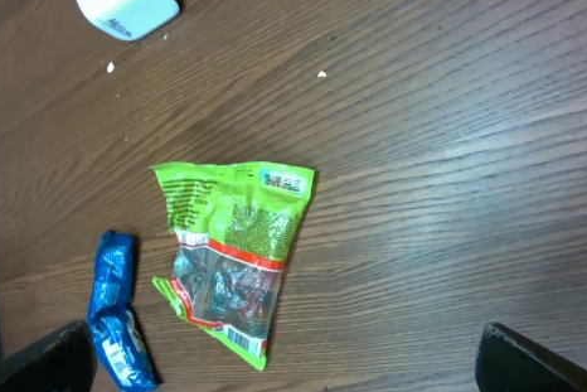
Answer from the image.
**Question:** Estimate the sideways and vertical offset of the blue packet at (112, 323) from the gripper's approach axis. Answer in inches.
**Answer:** Left 7.4 inches and down 9.4 inches.

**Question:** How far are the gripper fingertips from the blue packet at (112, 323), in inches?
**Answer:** 16.1 inches.

